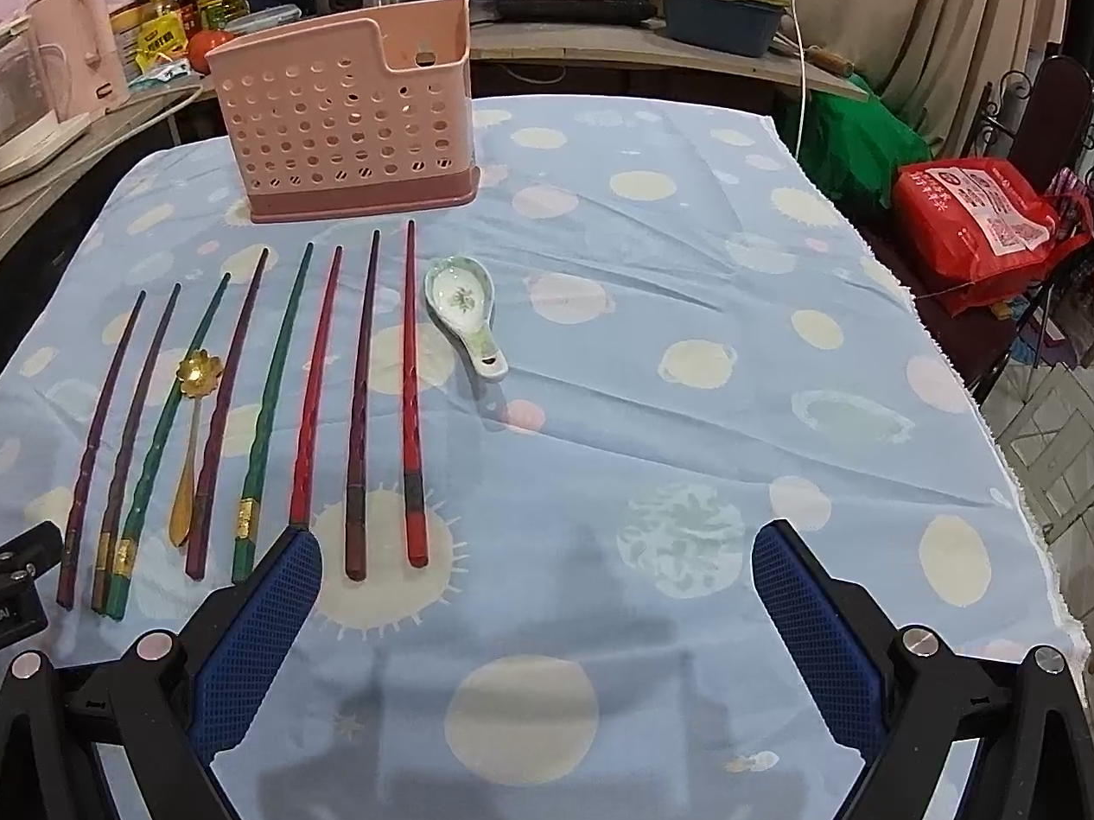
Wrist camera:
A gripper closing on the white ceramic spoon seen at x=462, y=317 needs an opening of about 1.2 in.
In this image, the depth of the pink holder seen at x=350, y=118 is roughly 12.4 in.
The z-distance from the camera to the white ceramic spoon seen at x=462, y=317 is 11.2 in.
